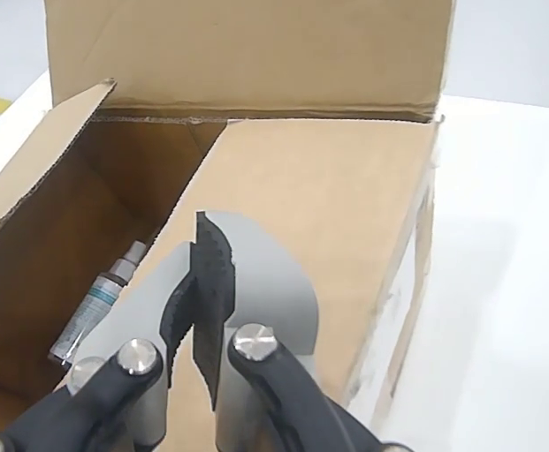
Q: Find the depth of point (522,195). Give it in centimetres. Reply in plain English.
A: Roughly 37 centimeters.
Q: Depth of point (202,1) from the viewer? Give it in centimetres. Reply in plain English.
A: It's 27 centimeters away.
Q: What's the as-the-crow-flies distance from point (237,160) to point (351,108)? Give it in centimetres. Reply in plain English.
A: 7 centimeters or so.
